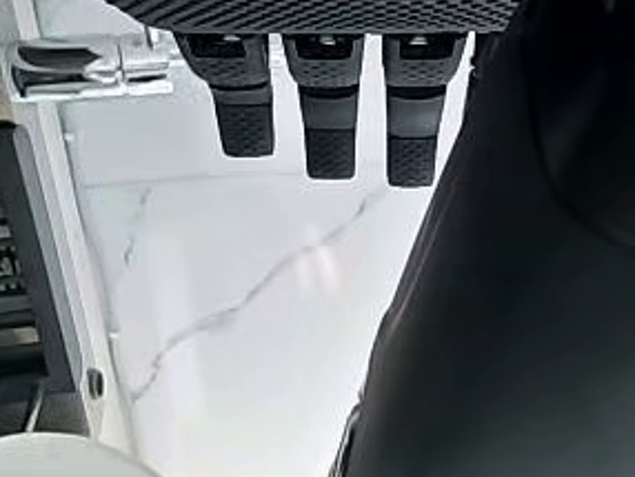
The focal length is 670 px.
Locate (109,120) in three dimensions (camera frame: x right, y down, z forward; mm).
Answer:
(-179, -103, 596)

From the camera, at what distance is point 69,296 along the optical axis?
515 mm

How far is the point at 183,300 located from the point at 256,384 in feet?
0.455

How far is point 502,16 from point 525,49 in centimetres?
3.5

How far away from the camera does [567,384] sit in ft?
0.224

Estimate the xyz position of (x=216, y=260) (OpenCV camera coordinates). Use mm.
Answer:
(-98, 20, 682)

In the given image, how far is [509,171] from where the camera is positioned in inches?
2.46

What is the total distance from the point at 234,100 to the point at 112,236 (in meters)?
0.500

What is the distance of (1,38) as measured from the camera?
16.93 inches

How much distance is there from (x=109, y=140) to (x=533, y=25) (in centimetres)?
58.4

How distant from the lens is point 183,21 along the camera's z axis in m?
0.098

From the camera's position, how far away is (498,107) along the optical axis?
0.205 feet

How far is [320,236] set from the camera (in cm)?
69.4

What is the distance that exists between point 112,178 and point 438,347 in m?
0.583

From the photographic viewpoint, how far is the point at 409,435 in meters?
0.080

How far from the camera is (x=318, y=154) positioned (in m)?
0.193

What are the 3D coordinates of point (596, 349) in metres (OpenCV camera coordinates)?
(0.027, 0.011, 0.065)
